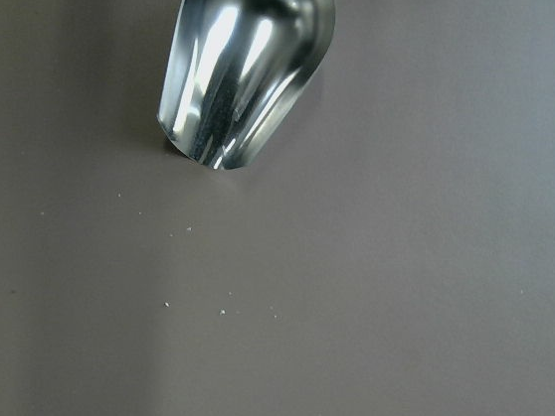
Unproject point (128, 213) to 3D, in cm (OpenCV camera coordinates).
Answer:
(-10.4, 0.4, 32.0)

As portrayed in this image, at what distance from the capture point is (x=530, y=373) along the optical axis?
1.119 feet

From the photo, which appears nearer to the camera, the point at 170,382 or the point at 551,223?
the point at 170,382

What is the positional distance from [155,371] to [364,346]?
0.490 feet

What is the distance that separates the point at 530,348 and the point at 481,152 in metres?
0.149

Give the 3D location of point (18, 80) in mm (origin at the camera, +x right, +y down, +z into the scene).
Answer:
(-179, -88, 314)

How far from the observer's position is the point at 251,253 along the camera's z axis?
0.326 metres

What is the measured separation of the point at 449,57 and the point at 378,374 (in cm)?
23.6

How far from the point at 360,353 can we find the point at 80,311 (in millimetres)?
201

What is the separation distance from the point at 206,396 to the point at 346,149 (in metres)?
0.202

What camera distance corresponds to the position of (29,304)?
1.032 feet

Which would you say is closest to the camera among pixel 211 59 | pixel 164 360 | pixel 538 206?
pixel 211 59

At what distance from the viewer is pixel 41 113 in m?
0.315

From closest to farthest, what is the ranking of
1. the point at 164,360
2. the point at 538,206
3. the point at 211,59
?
the point at 211,59
the point at 164,360
the point at 538,206

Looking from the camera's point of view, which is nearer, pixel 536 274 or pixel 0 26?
pixel 0 26

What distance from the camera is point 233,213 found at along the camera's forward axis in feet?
1.067

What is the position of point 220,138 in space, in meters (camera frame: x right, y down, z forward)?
(-0.038, -0.046, 0.304)

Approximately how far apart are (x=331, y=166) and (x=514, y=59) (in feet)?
0.513

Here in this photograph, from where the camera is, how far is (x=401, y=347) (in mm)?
334

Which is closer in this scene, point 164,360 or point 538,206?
point 164,360

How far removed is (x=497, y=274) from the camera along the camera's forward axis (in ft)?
1.114

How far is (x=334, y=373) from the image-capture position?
1.084 feet

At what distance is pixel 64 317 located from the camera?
0.316 metres
